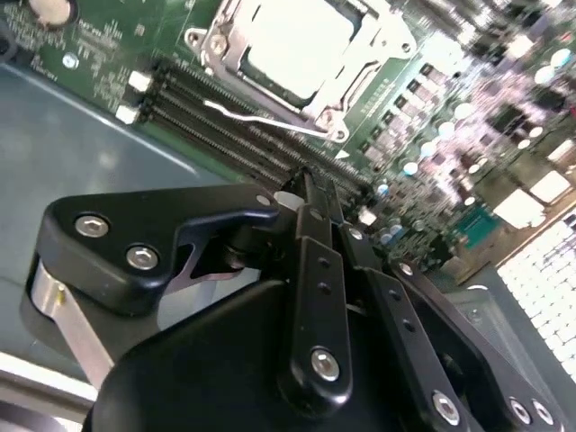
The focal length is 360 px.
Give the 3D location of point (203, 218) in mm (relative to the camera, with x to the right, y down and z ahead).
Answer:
(-21, 1, 92)

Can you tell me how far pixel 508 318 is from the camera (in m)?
0.19

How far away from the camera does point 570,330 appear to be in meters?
0.16

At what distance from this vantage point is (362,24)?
6.90 inches

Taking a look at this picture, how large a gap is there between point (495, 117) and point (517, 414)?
17.4 centimetres

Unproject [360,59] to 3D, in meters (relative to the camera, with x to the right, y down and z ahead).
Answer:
(0.038, -0.079, 0.183)

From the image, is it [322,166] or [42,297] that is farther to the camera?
[322,166]

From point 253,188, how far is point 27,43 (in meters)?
0.17

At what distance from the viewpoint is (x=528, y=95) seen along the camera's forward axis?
7.64 inches

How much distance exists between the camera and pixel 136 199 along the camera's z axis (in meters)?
0.09

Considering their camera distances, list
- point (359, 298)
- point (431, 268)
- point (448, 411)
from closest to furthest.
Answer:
point (448, 411) < point (359, 298) < point (431, 268)

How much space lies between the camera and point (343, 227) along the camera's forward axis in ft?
0.41

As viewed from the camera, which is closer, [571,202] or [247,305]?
[247,305]

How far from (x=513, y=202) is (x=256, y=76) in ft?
0.52

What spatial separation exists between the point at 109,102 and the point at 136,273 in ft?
0.57

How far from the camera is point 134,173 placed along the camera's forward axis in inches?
7.50

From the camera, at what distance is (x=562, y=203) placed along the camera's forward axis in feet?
0.63
